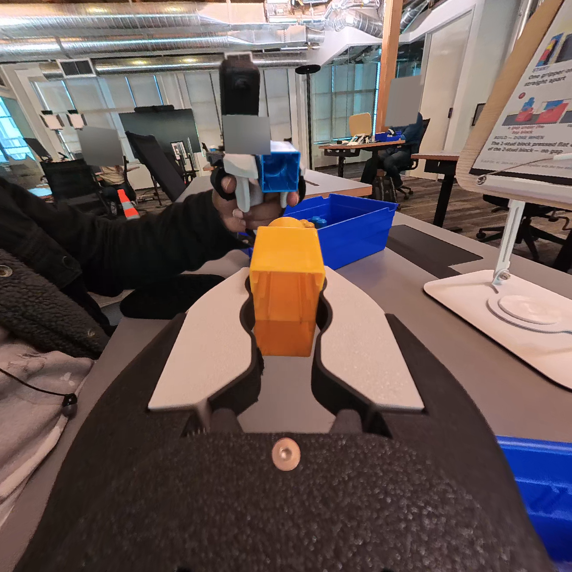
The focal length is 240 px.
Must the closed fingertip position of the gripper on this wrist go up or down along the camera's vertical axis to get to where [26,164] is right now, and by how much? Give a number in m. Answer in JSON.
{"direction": "up", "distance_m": 2.279}

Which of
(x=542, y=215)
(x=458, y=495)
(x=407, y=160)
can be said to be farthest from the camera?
(x=407, y=160)

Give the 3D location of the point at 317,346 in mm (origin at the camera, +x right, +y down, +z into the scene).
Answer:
(10, 20, 81)

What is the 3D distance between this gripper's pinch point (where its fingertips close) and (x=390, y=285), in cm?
33.9

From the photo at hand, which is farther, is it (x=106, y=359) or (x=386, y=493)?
(x=106, y=359)

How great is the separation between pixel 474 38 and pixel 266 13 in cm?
344.0

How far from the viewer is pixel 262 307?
0.110 m

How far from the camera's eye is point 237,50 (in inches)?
190.50

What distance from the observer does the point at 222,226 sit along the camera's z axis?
0.364m

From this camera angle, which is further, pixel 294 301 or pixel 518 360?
pixel 518 360

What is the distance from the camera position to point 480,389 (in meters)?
0.247

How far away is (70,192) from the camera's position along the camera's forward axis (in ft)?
9.223

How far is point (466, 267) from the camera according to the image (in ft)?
1.506

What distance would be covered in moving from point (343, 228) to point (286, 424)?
0.336m

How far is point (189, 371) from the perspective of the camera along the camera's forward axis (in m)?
0.071

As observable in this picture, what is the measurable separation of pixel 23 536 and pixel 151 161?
1156 millimetres

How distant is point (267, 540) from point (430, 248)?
24.14 inches

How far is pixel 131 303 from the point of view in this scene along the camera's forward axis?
16.37 inches

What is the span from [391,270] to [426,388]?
441 millimetres

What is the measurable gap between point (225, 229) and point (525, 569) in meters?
0.372

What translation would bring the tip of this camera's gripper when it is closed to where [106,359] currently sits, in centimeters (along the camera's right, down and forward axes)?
(-24.4, 10.9, 18.3)

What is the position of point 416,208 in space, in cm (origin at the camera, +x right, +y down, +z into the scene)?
(179.8, -106.6, 329.6)

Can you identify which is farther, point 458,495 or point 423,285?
point 423,285

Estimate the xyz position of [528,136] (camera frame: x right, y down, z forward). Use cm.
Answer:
(29.3, -18.1, 29.1)

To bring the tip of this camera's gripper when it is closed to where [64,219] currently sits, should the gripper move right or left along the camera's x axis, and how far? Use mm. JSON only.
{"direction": "left", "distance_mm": 336}

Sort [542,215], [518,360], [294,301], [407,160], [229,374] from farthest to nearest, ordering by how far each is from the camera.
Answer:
[407,160]
[542,215]
[518,360]
[294,301]
[229,374]

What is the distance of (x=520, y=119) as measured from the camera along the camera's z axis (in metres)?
0.300
